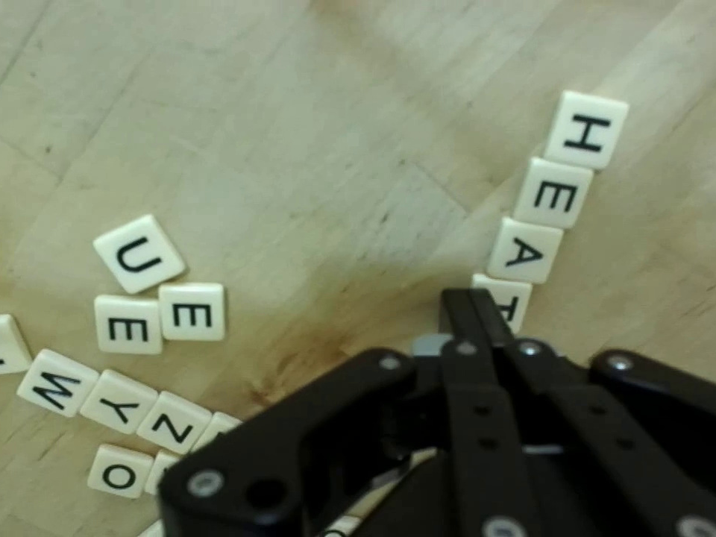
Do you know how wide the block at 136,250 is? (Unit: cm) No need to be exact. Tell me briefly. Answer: Looks like 2 cm.
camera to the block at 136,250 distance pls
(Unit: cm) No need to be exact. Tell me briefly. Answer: 16 cm.
